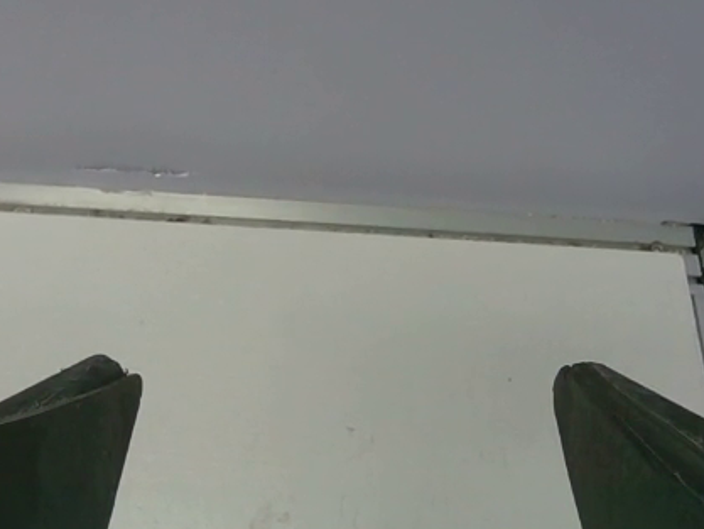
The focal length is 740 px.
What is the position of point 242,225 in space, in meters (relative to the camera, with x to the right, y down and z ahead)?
(-0.091, -0.032, 0.610)

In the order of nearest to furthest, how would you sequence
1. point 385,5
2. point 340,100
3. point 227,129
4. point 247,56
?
point 385,5, point 247,56, point 340,100, point 227,129

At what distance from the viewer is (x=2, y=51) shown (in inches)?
19.54

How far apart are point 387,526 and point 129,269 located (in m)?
0.281

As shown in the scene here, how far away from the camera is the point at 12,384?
1.748 feet

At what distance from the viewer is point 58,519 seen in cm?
11.2

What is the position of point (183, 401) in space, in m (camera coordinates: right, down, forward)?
(-0.123, 0.100, 0.533)

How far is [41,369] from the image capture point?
1.771ft

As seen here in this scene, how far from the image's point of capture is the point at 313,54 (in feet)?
1.599

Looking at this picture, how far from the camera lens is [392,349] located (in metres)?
0.561

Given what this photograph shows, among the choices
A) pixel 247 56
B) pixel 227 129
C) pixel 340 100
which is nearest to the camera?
pixel 247 56

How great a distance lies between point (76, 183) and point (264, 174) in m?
0.160

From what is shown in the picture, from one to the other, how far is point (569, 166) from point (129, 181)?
362mm

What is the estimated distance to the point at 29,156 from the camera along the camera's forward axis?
60.1 centimetres

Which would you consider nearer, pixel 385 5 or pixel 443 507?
pixel 385 5

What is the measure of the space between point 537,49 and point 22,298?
420 millimetres

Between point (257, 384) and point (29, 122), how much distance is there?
26.6 cm

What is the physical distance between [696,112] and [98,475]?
0.507 m

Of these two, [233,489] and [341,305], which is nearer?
[233,489]

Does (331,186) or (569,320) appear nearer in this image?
(569,320)

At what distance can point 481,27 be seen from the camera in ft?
1.514

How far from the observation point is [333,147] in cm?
57.4

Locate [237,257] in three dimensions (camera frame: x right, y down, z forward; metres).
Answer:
(-0.092, -0.005, 0.594)
